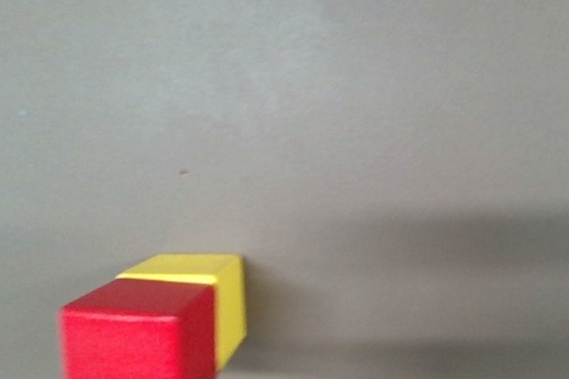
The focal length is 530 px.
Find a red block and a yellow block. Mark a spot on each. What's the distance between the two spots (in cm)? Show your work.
Red block: at (137, 337), depth ≈ 20.3 cm
Yellow block: at (219, 271), depth ≈ 26.2 cm
Offset across the image ≈ 3.1 cm
Depth offset = 26.2 - 20.3 = 5.9 cm
Total distance = √(offset across the image² + depth offset²) = √(3.1² + 5.9²) = 6.7 cm
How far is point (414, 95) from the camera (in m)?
0.268
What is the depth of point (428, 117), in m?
0.270
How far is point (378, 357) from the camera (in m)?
0.301
